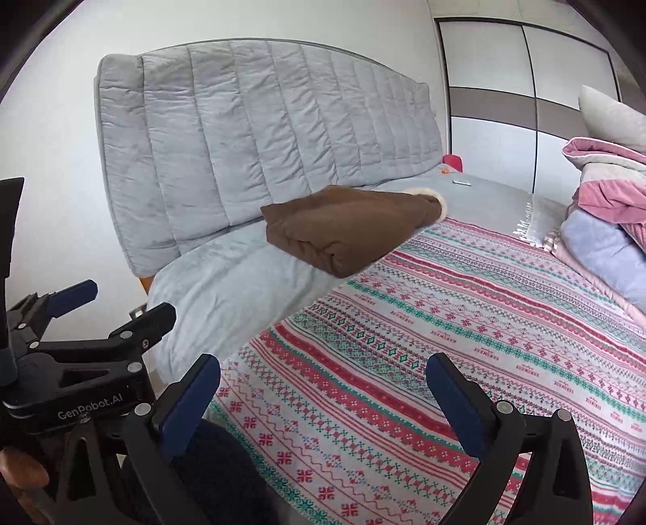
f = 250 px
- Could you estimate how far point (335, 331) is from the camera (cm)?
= 37
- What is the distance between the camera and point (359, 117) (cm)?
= 83
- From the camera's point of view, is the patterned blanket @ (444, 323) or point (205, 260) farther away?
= point (205, 260)
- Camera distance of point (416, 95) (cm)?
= 110
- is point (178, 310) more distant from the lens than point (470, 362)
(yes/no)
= yes
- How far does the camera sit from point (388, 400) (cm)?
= 26
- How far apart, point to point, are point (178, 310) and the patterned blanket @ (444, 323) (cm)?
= 49
